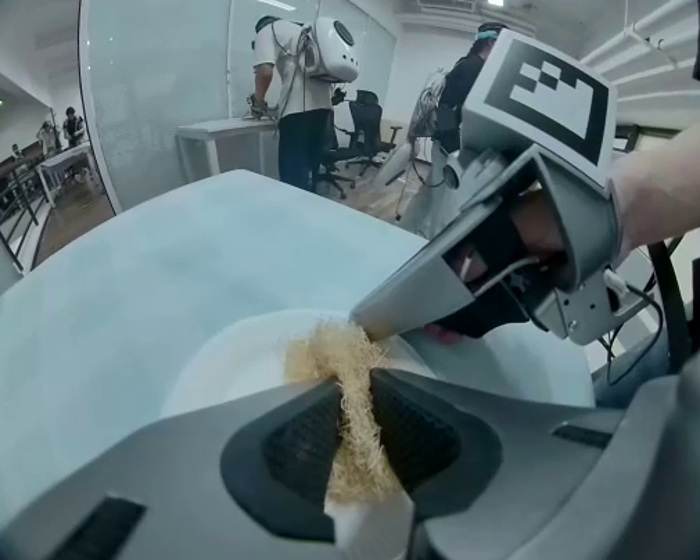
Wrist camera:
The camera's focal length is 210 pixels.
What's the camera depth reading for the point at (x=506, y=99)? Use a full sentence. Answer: From the lens, the point at (x=506, y=99) is about 0.057 m away.
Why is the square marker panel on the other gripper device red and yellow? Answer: The square marker panel is not red and yellow; it is black and white.
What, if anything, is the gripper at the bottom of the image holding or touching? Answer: A clump of tan, shredded, fibrous material
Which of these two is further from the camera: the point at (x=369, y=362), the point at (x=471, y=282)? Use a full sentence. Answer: Between the point at (x=369, y=362) and the point at (x=471, y=282), the greater distance from the camera belongs to the point at (x=369, y=362).
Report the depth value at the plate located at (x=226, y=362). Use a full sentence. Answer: The camera is separated from the plate located at (x=226, y=362) by 0.114 m.
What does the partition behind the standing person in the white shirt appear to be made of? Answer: The partition appears to be made of glass.
